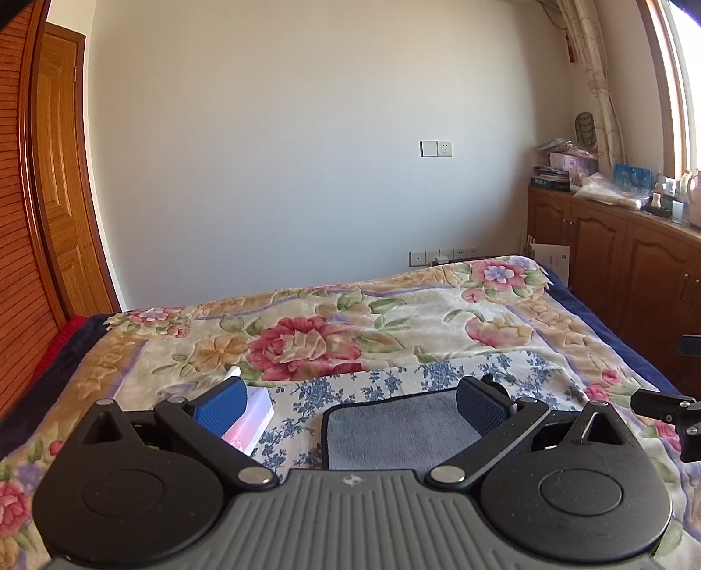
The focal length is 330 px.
Please tell me the depth of the point at [202, 290] as seen from the camera.
1) 82.6 cm
2) 282.3 cm
3) 152.7 cm
Answer: 3
Between the grey towel at pixel [394, 430] and the floral blanket at pixel [307, 333], which is nearer the lens?
1) the grey towel
2) the floral blanket
Answer: 1
Which is farther out, the blue-flowered white cloth at pixel [394, 377] or the point at [379, 125]?
1) the point at [379, 125]
2) the blue-flowered white cloth at pixel [394, 377]
Answer: 1
How far away does the point at [408, 297] sit from the point where this was shot?
1) 340.9 cm
2) 80.3 cm
3) 165.4 cm
4) 39.0 cm
Answer: 2
closest to cam between the point at [288, 40] and the point at [82, 342]?
1) the point at [288, 40]
2) the point at [82, 342]
Answer: 2
i need the depth for the point at [105, 323]
1) 28.7 cm
2) 69.9 cm
3) 44.8 cm
Answer: 2
Say how far the blue-flowered white cloth at pixel [394, 377] is from the point at [379, 125].
1) 121.0 cm
2) 254.1 cm
Answer: 1
